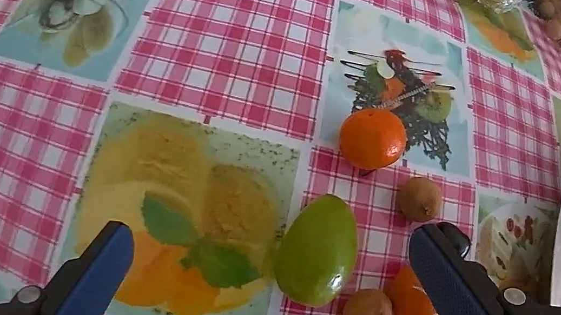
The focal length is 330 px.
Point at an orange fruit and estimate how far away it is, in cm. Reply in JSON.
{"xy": [372, 137], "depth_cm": 16.5}
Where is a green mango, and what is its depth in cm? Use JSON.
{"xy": [315, 259], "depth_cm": 13.6}
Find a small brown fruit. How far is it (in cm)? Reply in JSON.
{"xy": [366, 313], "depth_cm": 13.8}
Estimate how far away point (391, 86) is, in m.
0.216
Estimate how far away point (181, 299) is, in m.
0.147
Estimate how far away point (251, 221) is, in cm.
16.9
